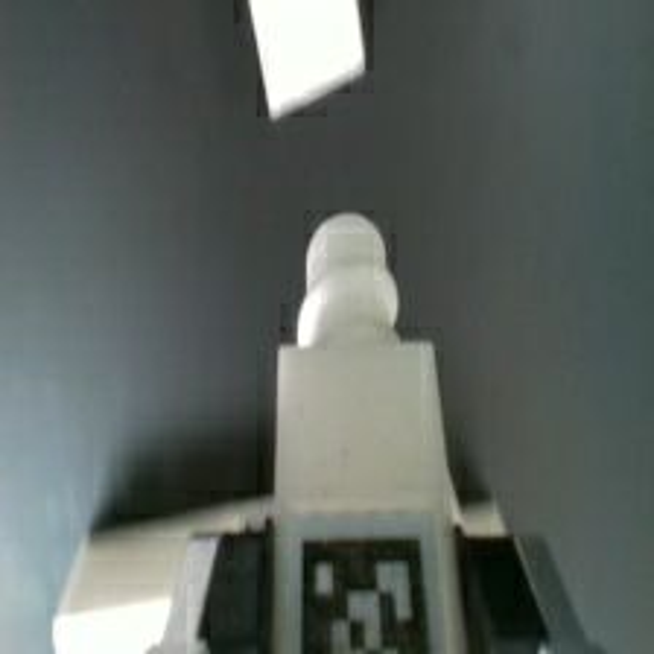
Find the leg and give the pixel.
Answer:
[357,366]

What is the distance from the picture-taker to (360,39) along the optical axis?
0.165 meters

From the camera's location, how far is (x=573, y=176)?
18.9cm

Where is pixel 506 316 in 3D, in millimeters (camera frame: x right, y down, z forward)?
(76, -1, 201)

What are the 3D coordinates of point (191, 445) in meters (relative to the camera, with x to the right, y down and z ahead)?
(-0.061, 0.030, 0.199)

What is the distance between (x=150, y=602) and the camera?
0.189 meters

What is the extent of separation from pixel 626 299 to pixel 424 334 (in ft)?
0.299

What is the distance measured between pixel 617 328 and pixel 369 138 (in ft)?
0.410

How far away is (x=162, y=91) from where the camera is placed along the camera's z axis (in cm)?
16.6

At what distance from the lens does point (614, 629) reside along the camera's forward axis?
251 mm

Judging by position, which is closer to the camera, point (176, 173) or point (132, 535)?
point (176, 173)

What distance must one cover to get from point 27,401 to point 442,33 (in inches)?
7.19

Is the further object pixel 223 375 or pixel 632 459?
pixel 632 459

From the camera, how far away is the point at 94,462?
0.197 m

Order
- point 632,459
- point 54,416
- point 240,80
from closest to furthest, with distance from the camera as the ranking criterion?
point 240,80
point 54,416
point 632,459

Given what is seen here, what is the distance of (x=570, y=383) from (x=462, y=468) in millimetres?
53

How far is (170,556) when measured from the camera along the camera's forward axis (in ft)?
0.650

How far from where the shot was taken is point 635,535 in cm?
23.8
